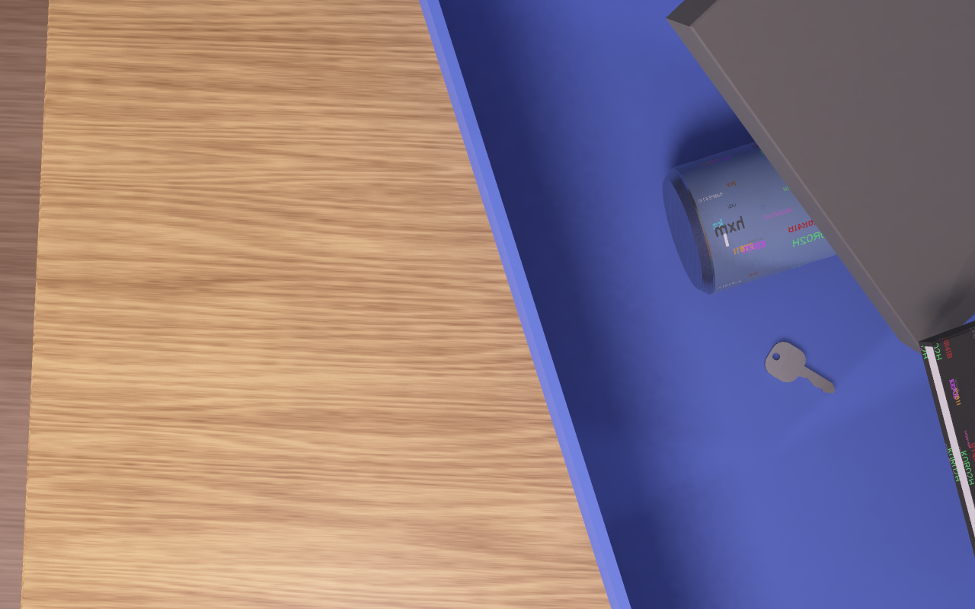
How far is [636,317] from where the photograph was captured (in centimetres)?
62.2

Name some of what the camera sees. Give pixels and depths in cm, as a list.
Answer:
- key [793, 366]: 61.8 cm

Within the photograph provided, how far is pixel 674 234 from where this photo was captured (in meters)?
0.610

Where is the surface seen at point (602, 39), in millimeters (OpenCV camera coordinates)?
(61, -140, 624)

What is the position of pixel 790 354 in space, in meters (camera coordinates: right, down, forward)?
(0.159, 0.026, 0.618)

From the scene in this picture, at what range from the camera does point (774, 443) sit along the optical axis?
2.036ft

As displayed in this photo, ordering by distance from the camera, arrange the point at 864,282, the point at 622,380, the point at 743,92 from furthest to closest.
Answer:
the point at 622,380, the point at 864,282, the point at 743,92

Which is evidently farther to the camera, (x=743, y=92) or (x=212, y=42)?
(x=212, y=42)

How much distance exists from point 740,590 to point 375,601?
0.192 m

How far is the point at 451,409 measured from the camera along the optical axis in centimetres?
62.4

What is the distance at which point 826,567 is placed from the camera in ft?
2.032

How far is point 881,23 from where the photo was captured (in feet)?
1.611

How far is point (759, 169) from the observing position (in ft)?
1.844

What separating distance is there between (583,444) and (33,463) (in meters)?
0.291

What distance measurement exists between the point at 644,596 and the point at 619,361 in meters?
0.124

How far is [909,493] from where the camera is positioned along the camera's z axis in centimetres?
62.0
